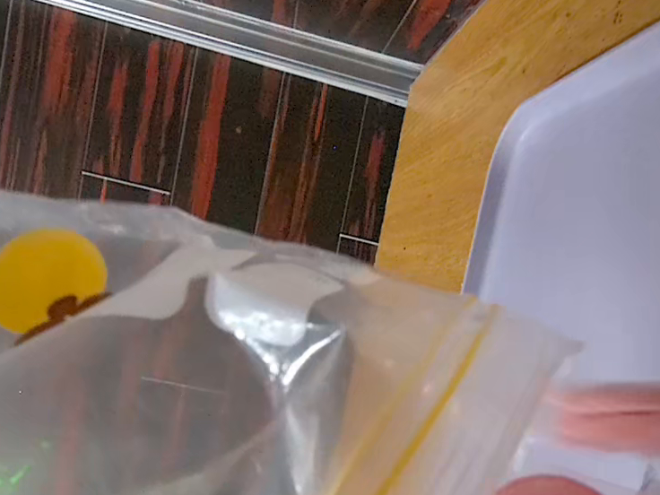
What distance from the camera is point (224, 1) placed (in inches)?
29.63

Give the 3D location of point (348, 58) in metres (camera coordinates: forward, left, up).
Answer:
(0.808, -0.022, 0.215)

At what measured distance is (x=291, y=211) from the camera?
824 mm

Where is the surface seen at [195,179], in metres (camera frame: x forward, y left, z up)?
(0.810, 0.177, 0.078)

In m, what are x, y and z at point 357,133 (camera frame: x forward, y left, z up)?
(0.839, -0.036, 0.136)

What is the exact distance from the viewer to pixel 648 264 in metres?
0.23

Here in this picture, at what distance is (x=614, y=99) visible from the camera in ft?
0.92

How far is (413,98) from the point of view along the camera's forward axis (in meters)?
0.73

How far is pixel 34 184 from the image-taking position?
2.572ft

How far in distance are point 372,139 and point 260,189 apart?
16.3 cm

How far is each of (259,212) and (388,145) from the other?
194 mm

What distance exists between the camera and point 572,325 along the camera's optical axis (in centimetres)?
26.2

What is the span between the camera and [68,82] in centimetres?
79.4

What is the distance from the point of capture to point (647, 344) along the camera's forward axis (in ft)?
0.70
